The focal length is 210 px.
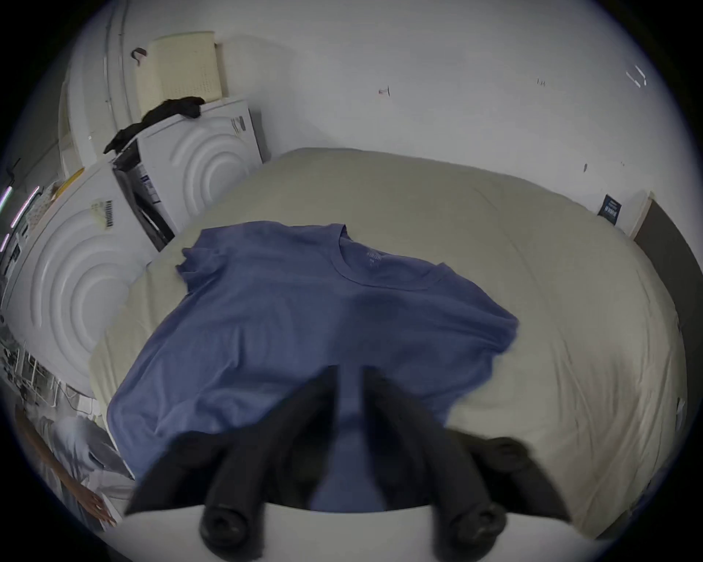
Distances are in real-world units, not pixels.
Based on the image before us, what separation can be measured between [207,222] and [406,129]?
810 mm

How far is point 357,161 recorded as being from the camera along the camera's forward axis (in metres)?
0.641

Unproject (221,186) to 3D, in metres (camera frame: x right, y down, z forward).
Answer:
(-0.526, -0.386, 0.675)

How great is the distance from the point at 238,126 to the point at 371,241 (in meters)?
0.855

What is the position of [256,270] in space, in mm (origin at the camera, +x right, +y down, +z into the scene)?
(-149, -18, 302)

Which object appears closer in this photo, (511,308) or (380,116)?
(511,308)

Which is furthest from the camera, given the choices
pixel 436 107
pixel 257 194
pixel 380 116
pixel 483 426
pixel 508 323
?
pixel 380 116

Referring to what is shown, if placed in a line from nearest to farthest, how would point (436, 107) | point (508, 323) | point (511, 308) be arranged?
point (508, 323), point (511, 308), point (436, 107)

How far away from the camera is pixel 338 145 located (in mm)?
832

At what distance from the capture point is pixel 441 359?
7.51 inches

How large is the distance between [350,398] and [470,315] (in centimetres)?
16.4

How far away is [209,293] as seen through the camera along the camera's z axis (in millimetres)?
279

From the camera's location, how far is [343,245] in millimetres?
318

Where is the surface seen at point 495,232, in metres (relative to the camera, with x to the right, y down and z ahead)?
(0.289, -0.099, 0.348)

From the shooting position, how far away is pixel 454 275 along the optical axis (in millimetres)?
261

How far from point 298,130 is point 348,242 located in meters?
0.871

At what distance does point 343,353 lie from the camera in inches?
8.39

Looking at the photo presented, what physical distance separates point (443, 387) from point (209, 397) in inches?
9.80

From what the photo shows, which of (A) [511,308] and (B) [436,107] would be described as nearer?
(A) [511,308]

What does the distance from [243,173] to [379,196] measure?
2.310 ft

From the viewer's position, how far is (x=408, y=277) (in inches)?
10.59

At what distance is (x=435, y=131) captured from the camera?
2.158 ft

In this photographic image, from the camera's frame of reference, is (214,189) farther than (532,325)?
Yes
